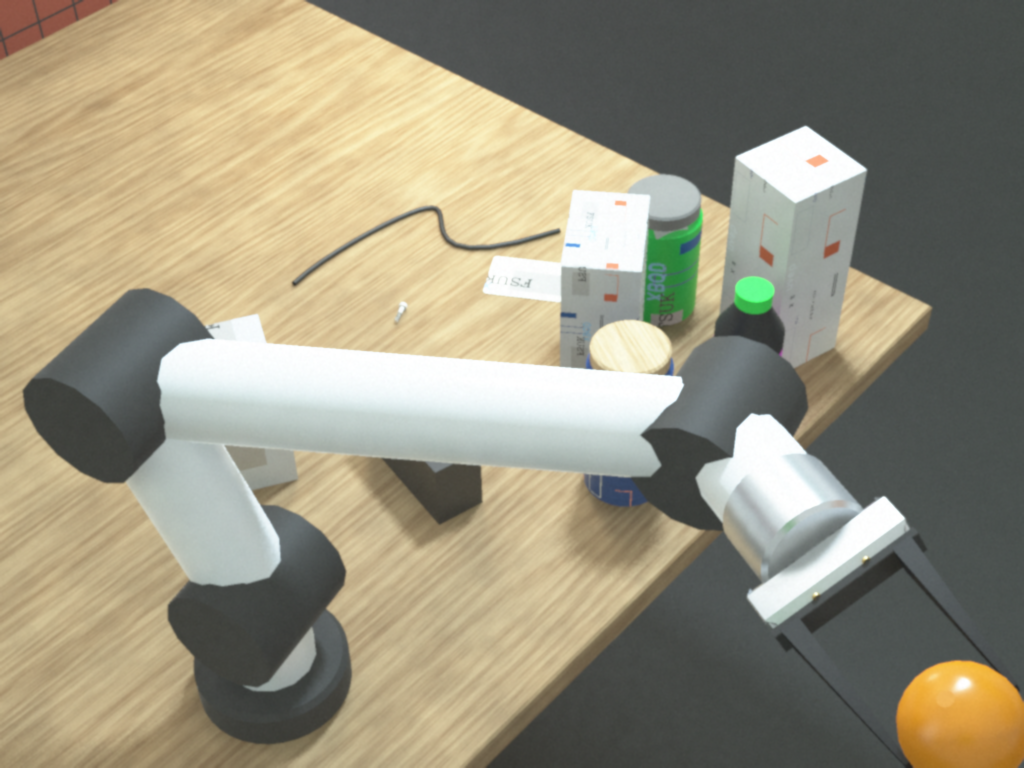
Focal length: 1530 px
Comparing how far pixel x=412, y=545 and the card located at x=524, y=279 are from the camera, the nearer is pixel x=412, y=545.
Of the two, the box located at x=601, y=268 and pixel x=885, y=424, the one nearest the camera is the box located at x=601, y=268.
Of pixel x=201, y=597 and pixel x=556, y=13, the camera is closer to pixel x=201, y=597.
